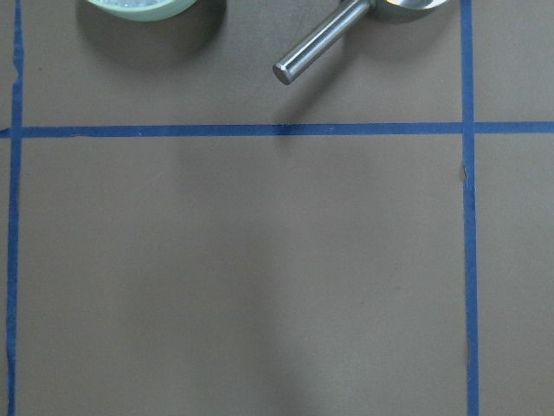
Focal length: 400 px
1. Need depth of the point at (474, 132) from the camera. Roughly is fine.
Roughly 35 centimetres.
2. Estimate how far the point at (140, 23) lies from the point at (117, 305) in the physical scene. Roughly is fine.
They're about 25 centimetres apart.
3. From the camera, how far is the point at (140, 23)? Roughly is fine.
About 36 centimetres from the camera.
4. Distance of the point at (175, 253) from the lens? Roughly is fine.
About 35 centimetres.
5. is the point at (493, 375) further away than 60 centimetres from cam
No.
